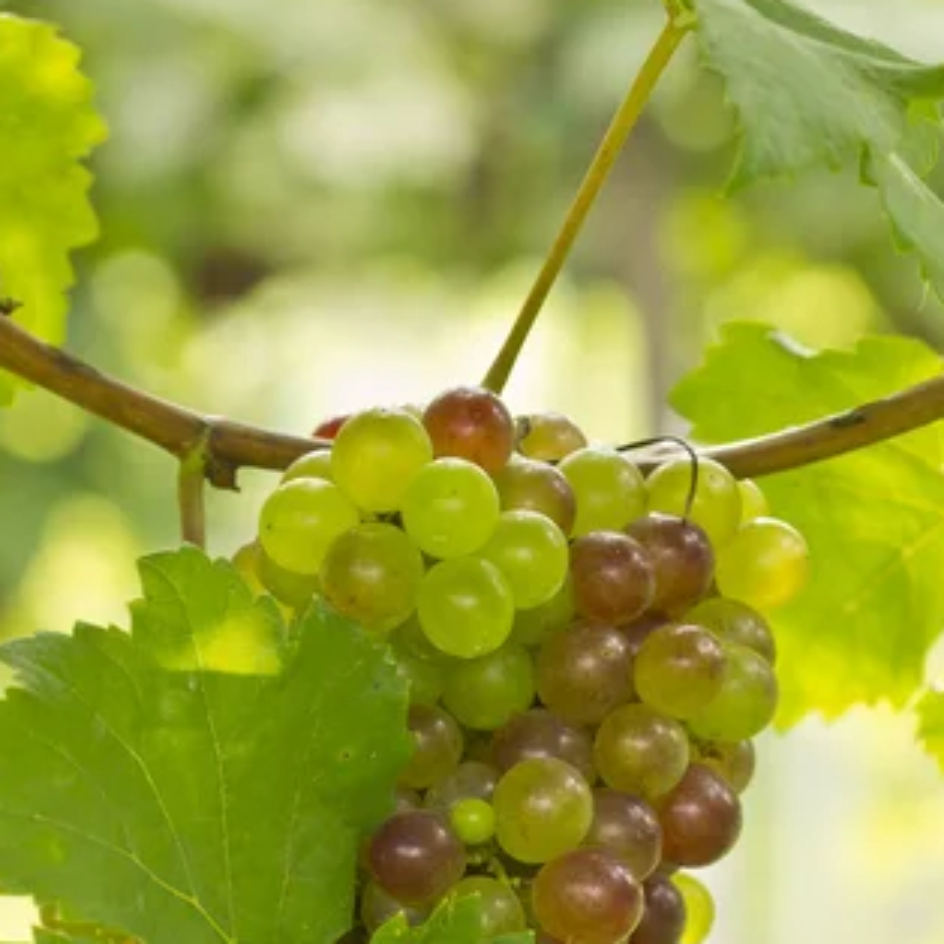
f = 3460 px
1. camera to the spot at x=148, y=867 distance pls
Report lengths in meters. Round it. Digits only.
0.69
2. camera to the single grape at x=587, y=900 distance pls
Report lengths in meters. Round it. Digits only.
0.68
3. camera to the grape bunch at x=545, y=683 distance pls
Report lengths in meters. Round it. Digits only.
0.72
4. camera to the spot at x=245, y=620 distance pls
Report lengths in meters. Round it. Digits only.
0.69
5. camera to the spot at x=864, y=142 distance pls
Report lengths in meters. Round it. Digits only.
0.66
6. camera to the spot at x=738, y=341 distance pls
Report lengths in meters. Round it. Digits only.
0.86
